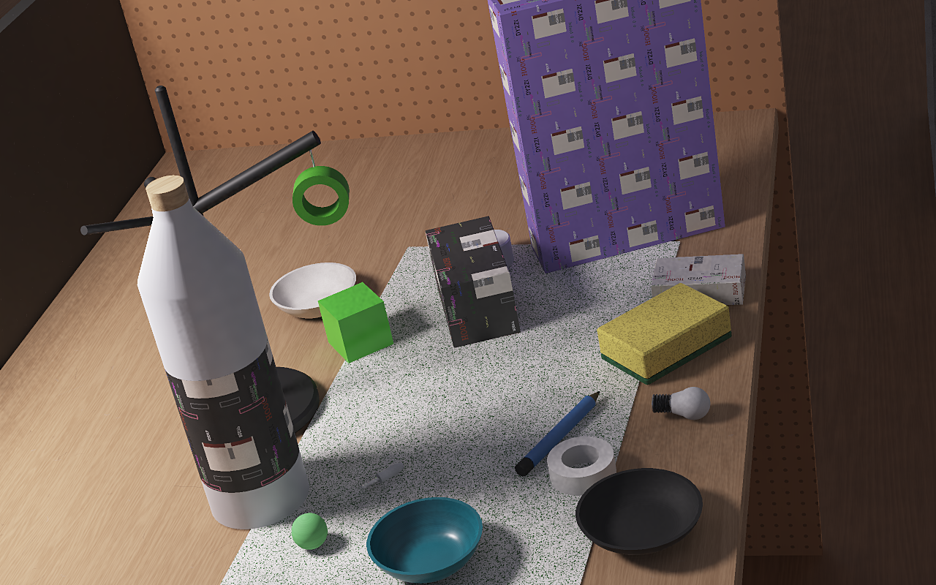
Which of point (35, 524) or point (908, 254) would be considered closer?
point (35, 524)

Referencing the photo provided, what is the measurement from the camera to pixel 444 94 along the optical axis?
196.5 cm

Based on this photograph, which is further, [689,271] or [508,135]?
[508,135]

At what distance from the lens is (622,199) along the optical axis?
1628 millimetres

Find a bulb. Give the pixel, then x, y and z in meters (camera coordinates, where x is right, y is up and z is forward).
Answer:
(683,403), at (0.185, -0.095, 1.384)

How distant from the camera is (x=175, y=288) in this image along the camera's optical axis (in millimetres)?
1256

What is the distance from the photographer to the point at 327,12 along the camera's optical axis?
1.94 meters

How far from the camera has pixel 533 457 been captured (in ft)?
4.50

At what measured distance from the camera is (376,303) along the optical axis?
1561 mm

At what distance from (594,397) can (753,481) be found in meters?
0.82

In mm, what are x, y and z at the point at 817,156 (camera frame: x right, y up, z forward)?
(701, 273, 3228)

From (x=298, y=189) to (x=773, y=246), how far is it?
798 millimetres

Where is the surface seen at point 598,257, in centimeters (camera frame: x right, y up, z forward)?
(13.4, 3.6, 165.5)

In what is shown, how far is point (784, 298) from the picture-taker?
6.642 ft

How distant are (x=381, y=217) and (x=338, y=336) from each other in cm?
29.2

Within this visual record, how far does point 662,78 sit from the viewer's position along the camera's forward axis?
157.3 cm

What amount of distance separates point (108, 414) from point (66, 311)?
0.774 feet

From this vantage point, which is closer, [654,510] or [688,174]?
[654,510]
